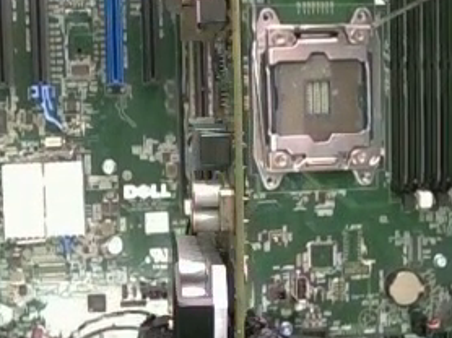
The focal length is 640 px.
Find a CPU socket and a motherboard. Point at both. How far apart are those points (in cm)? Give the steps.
CPU socket: at (314, 72), depth ~ 36.7 cm
Motherboard: at (80, 116), depth ~ 36.0 cm
Offset in the image plane ~ 13.5 cm
Depth offset = 36.7 - 36.0 = 0.7 cm
Distance = sqrt(offset in the image plane**2 + depth offset**2) = sqrt(13.5**2 + 0.7**2) = 13.5 cm
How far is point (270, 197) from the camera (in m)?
0.372
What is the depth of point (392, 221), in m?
0.379
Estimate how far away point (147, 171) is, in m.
0.365
